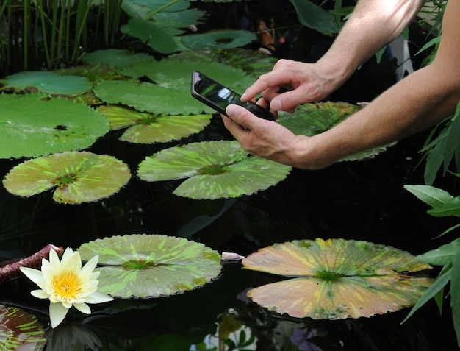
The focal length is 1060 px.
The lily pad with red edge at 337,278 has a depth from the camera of 1.47 meters.
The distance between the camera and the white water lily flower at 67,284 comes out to 1.38 meters.
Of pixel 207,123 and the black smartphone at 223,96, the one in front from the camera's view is the black smartphone at 223,96.
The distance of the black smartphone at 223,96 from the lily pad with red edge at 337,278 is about 0.33 meters.
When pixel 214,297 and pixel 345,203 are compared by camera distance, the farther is pixel 345,203.
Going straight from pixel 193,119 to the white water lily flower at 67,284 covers 0.75 meters.
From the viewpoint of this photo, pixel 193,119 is 2.08 meters away.
